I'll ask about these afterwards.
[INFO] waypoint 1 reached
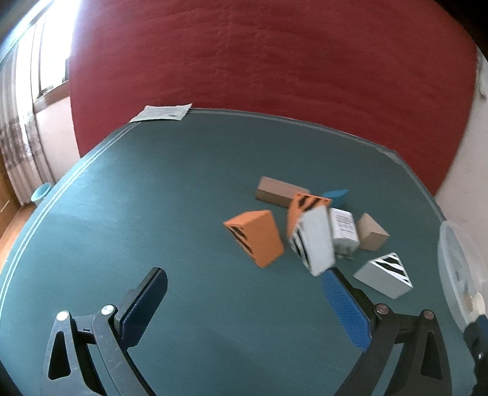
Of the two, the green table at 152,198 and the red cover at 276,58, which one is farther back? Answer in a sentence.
The red cover is deeper.
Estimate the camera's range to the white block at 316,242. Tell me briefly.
Depth: 5.8 inches.
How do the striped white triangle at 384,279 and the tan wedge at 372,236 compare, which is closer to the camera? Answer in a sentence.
The striped white triangle is closest.
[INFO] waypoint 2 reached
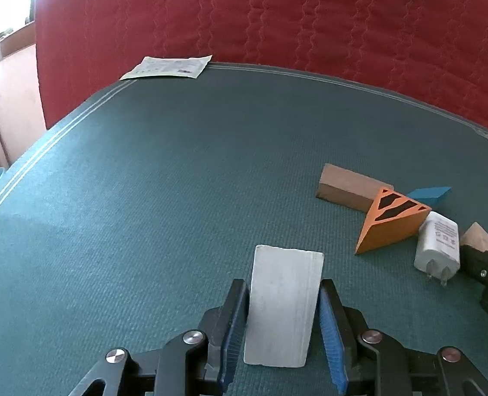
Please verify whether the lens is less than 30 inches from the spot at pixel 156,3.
Yes
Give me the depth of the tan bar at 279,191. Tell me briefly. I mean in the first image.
Roughly 8.0 inches.
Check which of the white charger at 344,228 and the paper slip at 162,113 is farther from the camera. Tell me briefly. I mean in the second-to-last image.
The paper slip, I'd say.
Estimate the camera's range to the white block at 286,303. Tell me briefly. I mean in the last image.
Maybe 4.3 inches.
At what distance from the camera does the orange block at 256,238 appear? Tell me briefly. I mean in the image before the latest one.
About 6.0 inches.
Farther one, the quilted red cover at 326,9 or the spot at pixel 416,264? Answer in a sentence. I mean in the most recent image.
It's the quilted red cover at 326,9.
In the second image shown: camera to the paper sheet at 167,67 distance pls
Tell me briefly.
16.3 inches, roughly.
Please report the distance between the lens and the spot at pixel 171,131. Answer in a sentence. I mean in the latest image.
The depth is 10.4 inches.
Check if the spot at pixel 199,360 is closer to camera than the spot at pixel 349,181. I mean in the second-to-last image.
Yes
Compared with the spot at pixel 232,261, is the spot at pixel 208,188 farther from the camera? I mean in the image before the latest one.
Yes
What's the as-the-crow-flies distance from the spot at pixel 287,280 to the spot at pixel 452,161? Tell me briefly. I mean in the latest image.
Roughly 11.9 inches.
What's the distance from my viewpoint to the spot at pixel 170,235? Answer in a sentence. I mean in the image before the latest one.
Its depth is about 6.5 inches.
